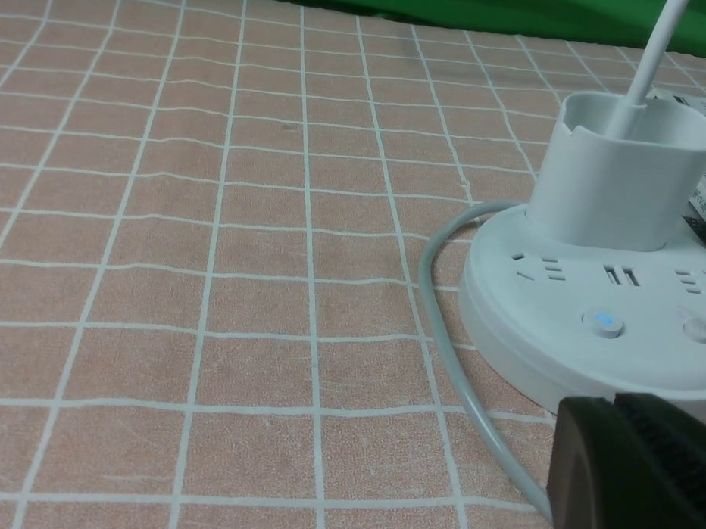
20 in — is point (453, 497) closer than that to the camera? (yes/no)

Yes

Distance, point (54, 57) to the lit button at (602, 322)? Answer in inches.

Roughly 16.4 in in a straight line.

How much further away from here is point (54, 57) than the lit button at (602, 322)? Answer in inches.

It's 8.3 in farther away.

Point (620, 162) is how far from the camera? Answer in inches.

It's about 11.8 in away.

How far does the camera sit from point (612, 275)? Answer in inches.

12.4 in, roughly.

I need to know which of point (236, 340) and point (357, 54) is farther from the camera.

Point (357, 54) sits farther back.

